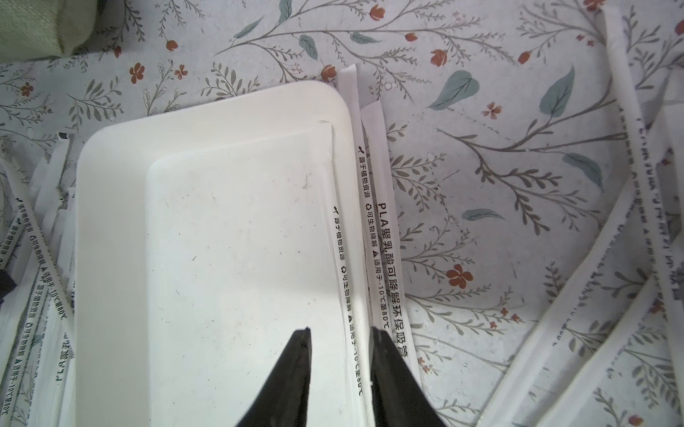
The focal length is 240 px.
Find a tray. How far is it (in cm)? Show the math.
Pixel: (110, 241)
Edge pixels: (74, 259), (363, 253)
Span in the image = √((363 − 74)² + (259 − 253)²) = 289 px
True span ≈ 20.0 cm
Distance = focal length × true span ÷ span in the image = 240 × 20.0 ÷ 289 = 16.6 cm
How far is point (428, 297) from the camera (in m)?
0.154
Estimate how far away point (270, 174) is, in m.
0.180
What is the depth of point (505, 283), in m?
0.147
